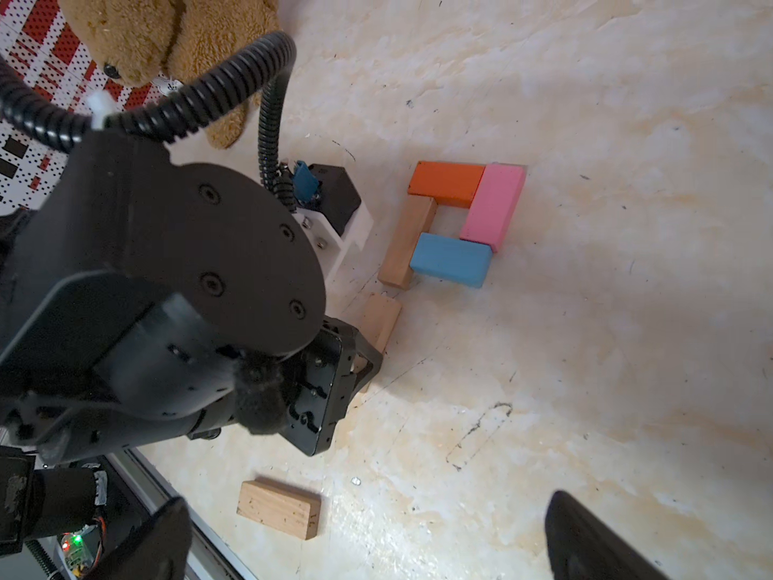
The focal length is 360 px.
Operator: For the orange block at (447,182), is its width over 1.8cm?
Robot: Yep
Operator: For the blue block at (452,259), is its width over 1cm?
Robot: Yep
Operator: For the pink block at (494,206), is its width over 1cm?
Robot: Yep
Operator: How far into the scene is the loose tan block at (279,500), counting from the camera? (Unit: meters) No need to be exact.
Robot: ~0.29m
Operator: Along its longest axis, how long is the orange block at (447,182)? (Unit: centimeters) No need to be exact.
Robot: ~6cm
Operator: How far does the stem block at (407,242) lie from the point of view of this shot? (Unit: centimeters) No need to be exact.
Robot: ~30cm
